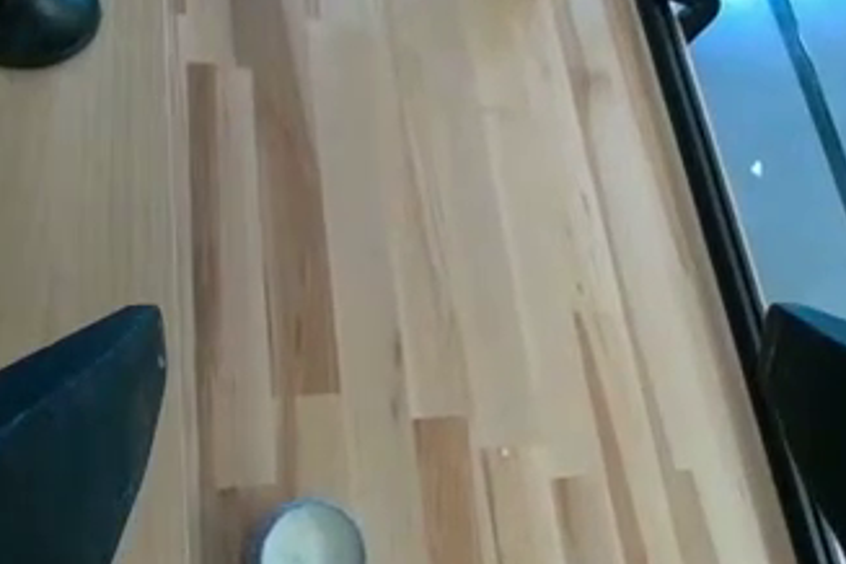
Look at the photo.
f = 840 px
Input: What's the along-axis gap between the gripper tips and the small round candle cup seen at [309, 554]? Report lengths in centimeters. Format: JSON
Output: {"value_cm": 25.4}
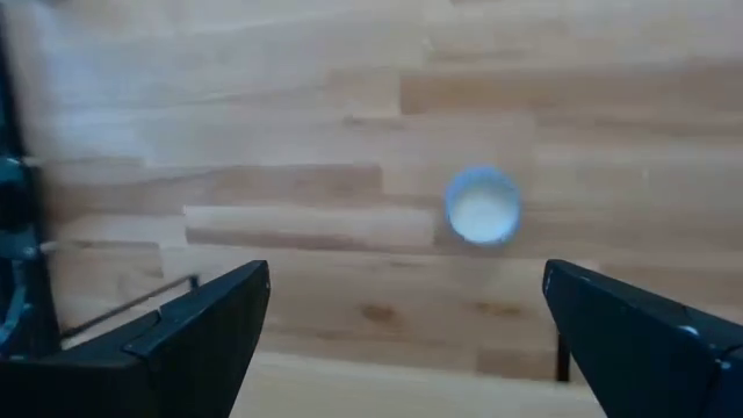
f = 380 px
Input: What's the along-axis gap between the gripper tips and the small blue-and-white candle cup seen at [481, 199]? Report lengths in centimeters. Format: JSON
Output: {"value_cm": 20.5}
